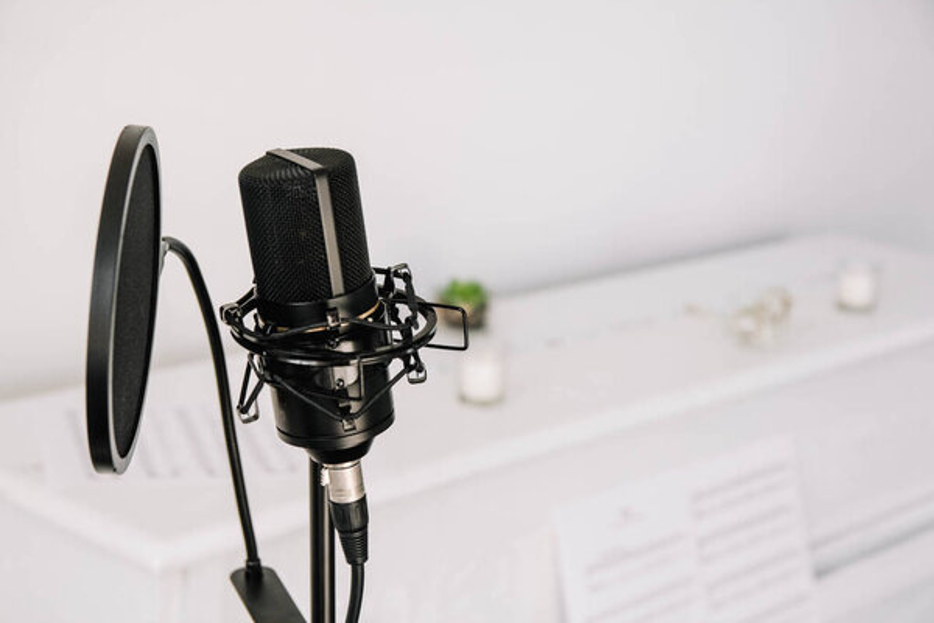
Q1. what is distance of the pop filter mesh screen @ (x=134, y=302) to the camera
In cm, please. Format: JSON
A1. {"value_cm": 67.6}

Q2. camera to the pop filter distance pls
In cm, please. Format: JSON
A2. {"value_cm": 64.6}

Q3. Tell me the distance from the viewpoint to the black microphone @ (x=318, y=295). In cm, please. Format: JSON
A3. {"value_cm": 69.4}

Q4. Depth to the microphone mesh grille, please. In cm, please. Format: JSON
A4. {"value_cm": 68.4}

Q5. What's the distance from my viewpoint to the point at (x=276, y=363), in cm? Format: JSON
A5. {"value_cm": 70.4}

Q6. Camera distance of the point at (x=287, y=254), in cm? Format: JSON
A6. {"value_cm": 69.3}

